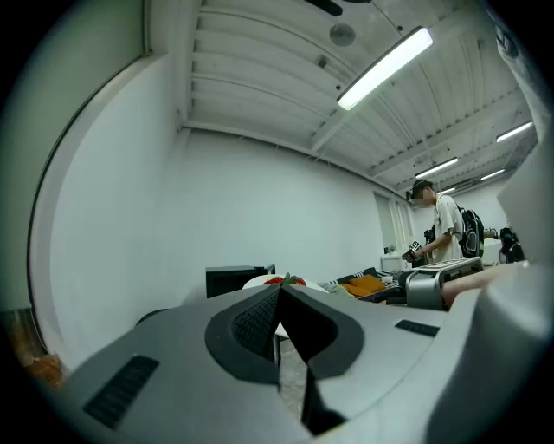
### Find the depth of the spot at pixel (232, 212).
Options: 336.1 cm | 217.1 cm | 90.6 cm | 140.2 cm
140.2 cm

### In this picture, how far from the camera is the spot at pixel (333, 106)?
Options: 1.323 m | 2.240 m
1.323 m

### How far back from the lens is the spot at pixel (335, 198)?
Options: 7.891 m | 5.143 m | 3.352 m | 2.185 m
2.185 m

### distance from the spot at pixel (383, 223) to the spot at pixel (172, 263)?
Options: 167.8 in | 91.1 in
167.8 in

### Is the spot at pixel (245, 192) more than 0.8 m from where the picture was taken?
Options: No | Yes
Yes

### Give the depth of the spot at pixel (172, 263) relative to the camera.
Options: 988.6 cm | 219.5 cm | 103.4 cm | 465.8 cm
103.4 cm

